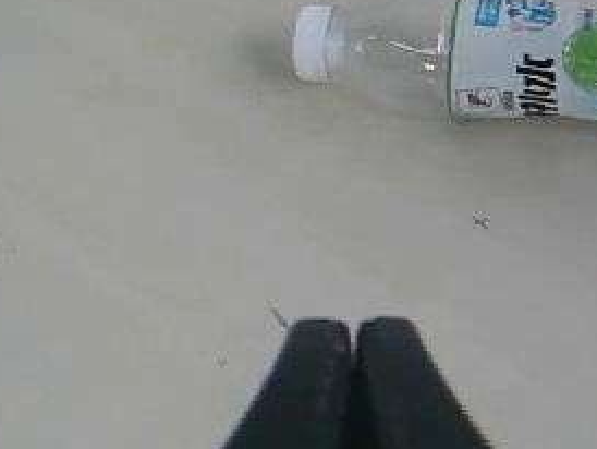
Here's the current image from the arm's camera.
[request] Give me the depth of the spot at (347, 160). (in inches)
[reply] around 21.8in
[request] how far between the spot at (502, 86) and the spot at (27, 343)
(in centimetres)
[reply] around 25.2cm
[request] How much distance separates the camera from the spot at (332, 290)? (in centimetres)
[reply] around 49.7cm
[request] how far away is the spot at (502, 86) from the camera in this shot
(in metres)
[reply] around 0.515m
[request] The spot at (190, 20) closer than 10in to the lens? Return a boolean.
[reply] false
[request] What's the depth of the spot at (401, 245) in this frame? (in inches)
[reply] around 20.0in
